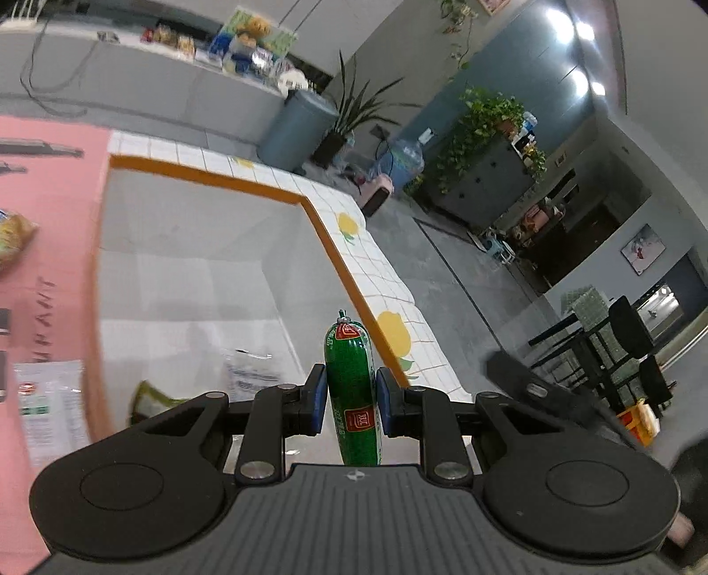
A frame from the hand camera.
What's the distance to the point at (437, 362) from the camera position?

500 millimeters

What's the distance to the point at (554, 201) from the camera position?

4301 millimeters

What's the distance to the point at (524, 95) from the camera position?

2203 millimeters

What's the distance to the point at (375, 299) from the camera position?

497 millimeters

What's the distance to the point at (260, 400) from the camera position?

91 millimeters

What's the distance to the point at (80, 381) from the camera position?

174 millimeters

